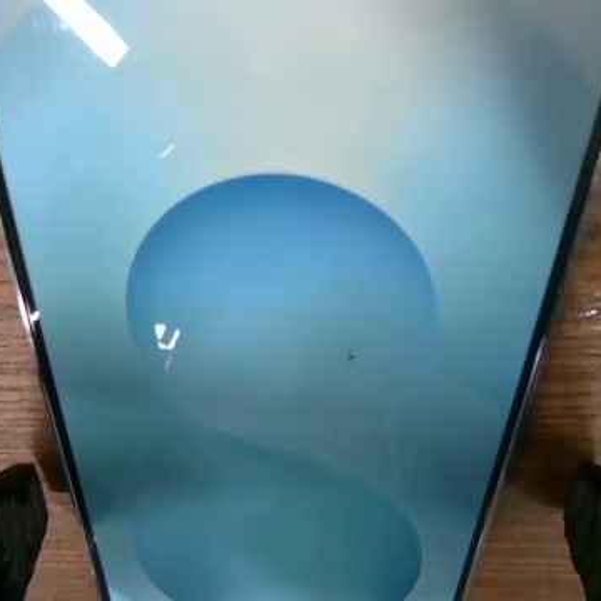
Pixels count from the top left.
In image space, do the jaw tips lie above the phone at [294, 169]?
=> no
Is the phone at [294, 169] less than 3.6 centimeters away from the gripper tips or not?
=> no
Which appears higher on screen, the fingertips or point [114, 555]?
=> the fingertips
